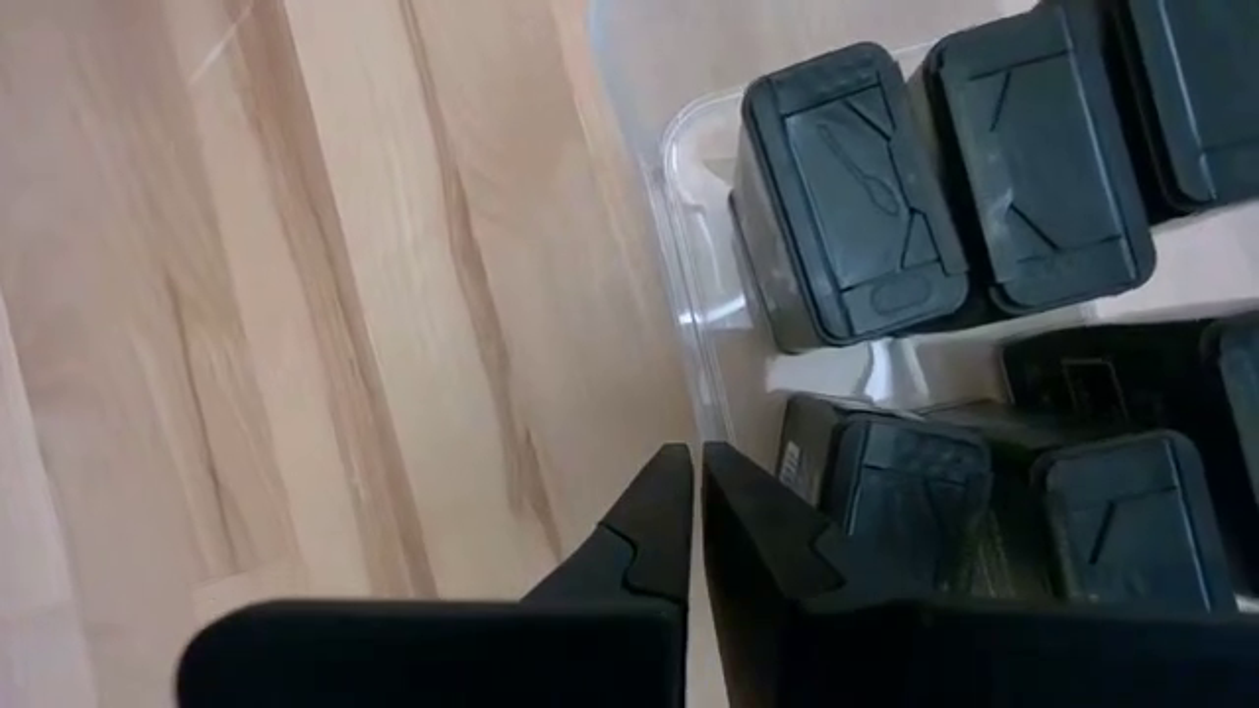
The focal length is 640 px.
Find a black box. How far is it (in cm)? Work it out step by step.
Pixel: (837, 199)
Opposite edges: (792, 68), (880, 335)
Apparent span = sqrt((880 - 792)^2 + (335 - 68)^2) = 281 px
True span ≈ 5.7 cm
Depth = focal length * true span / apparent span = 640 * 5.7 / 281 = 13.0 cm
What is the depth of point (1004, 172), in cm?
12.0
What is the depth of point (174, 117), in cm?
23.5
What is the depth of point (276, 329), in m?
0.229
